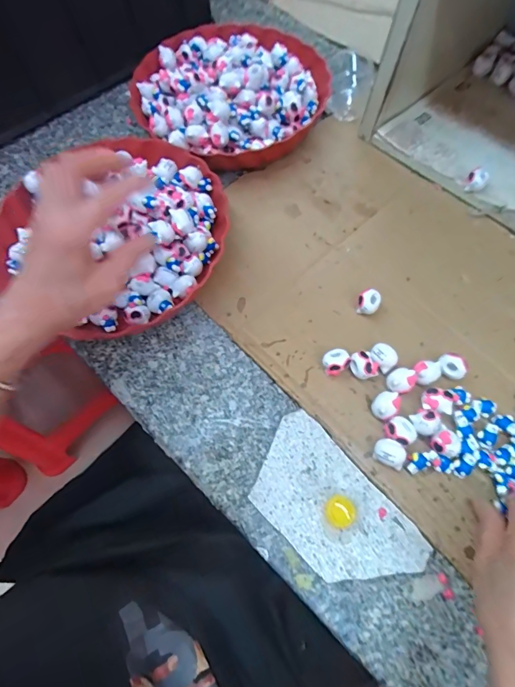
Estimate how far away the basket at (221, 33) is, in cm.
49.5
